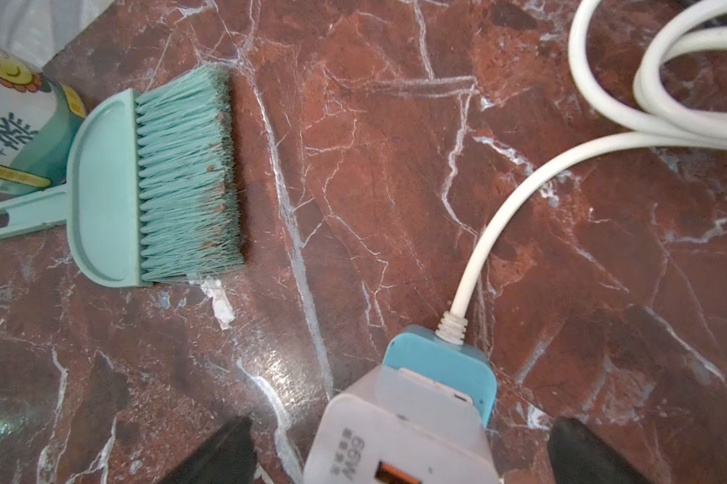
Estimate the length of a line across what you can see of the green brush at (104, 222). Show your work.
Real size ≈ 11.1 cm
Edges: (95, 108), (109, 286)
Size in pixels = √((109 - 95)² + (286 - 108)²) = 179 px
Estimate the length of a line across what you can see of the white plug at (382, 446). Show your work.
Real size ≈ 4.9 cm
Edges: (312, 446), (487, 446)
Size in pixels = 487 - 312 = 175 px
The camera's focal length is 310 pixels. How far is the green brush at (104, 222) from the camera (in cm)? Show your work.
Depth = focal length · real size / size in pixels = 310 · 11.1 / 179 = 19.2 cm
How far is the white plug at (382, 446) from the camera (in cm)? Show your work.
Depth = focal length · real size / size in pixels = 310 · 4.9 / 175 = 8.7 cm
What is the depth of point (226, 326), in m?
0.183
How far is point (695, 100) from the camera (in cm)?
15.9
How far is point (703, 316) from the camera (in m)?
0.147
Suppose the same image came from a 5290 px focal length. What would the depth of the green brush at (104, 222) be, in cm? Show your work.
Depth = focal length · real size / size in pixels = 5290 · 11.1 / 179 = 328.0 cm
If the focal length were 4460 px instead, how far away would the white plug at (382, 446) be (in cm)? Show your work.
Depth = focal length · real size / size in pixels = 4460 · 4.9 / 175 = 124.9 cm
